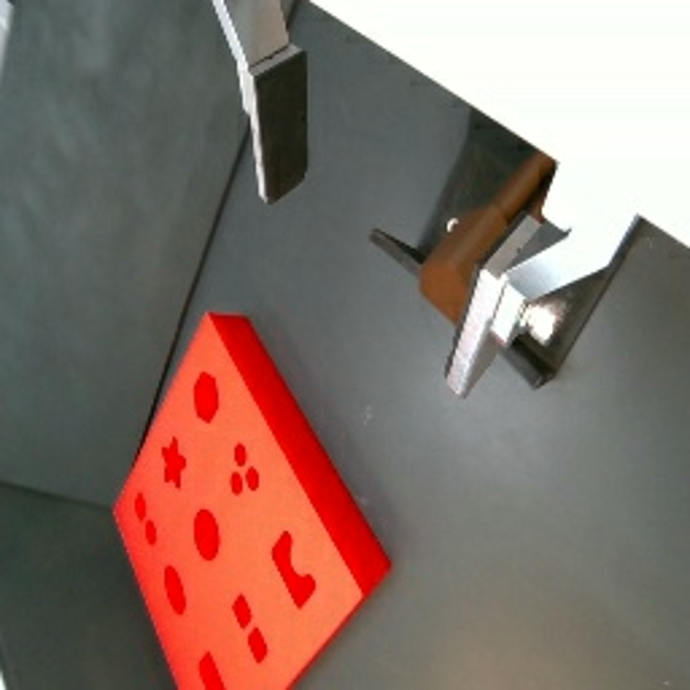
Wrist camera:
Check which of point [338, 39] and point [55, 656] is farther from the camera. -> Point [55, 656]
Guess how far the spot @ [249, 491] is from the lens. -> 0.360 m
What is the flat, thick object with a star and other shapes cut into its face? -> It looks like a board or plate with shaped holes, possibly for fitting pegs into.
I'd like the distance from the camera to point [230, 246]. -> 0.443 m
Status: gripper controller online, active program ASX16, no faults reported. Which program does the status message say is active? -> ASX16
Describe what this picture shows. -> A robot gripper's two metal fingers reach over a dark grey surface, with a red board full of shaped holes below them and a brown object beside the right finger.
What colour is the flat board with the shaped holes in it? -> The board is bright red.
